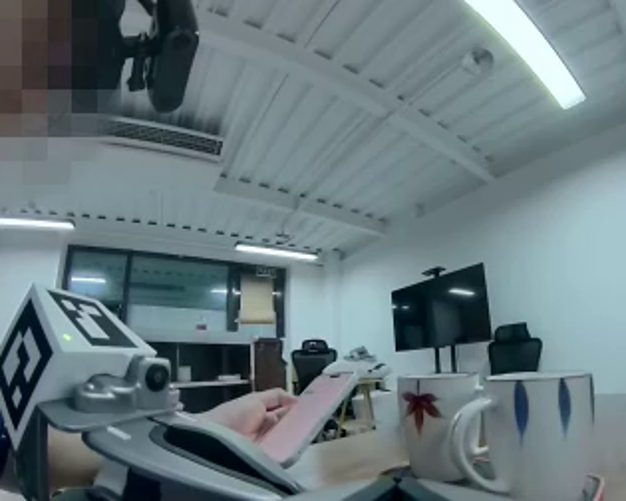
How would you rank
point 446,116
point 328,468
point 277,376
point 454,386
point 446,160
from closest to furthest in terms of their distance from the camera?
point 454,386 → point 328,468 → point 277,376 → point 446,116 → point 446,160

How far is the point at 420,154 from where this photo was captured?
3110 mm

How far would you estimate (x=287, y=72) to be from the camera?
84.43 inches

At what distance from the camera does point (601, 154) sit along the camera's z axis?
6.378 ft

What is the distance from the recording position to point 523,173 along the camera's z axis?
2.651 meters

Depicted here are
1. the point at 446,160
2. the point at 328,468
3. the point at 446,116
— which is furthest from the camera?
the point at 446,160

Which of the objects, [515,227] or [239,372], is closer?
[239,372]

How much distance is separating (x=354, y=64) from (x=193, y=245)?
385.5 cm

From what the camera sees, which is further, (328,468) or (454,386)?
(328,468)

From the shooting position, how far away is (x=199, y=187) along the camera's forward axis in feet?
10.741

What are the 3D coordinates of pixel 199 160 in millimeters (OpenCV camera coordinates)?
(-1019, -821, 2801)

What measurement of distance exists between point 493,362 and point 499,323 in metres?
0.487

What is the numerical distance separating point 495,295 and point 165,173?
11.286 feet

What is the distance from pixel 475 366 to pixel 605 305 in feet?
4.442

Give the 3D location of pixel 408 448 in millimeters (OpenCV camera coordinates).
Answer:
(76, 169, 210)

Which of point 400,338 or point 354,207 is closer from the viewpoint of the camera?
point 400,338

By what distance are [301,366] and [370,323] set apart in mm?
1462

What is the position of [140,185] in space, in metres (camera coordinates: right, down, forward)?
(-2.092, -0.836, 3.687)

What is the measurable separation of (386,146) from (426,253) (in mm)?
1401

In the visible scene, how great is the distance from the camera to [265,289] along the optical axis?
522.0 cm

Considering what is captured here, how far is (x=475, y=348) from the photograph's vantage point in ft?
8.252

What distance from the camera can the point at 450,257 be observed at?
3.251 metres

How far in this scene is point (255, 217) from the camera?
4.650 m
